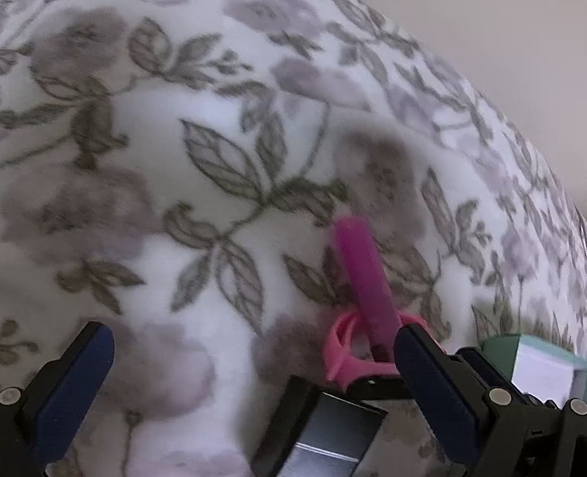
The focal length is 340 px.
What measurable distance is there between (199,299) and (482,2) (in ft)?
1.114

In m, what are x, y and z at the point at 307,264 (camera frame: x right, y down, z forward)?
(0.007, 0.013, 0.165)

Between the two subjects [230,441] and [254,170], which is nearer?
[230,441]

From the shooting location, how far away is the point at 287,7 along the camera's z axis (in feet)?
0.695

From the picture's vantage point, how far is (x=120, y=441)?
0.365 ft

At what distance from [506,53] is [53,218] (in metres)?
0.393

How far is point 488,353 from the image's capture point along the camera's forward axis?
194 mm

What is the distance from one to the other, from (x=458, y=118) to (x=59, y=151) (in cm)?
29.3

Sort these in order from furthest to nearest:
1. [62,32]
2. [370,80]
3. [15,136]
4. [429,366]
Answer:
1. [370,80]
2. [62,32]
3. [15,136]
4. [429,366]

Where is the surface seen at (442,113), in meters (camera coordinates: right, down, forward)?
(0.126, -0.101, 0.243)

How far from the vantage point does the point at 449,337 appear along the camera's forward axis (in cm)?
19.1

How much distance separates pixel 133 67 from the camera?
155 mm

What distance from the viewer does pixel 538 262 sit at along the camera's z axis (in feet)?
0.841

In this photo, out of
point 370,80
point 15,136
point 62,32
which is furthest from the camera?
point 370,80

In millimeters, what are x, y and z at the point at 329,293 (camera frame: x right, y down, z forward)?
(19, 28, 166)

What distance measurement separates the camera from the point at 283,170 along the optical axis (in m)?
0.173

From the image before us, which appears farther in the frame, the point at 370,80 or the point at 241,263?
the point at 370,80

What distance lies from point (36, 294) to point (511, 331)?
12.20 inches

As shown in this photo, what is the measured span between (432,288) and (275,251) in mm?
104

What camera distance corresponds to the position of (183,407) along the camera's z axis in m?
0.127

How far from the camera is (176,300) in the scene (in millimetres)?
137

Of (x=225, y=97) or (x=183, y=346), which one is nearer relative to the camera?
(x=183, y=346)

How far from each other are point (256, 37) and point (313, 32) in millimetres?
48
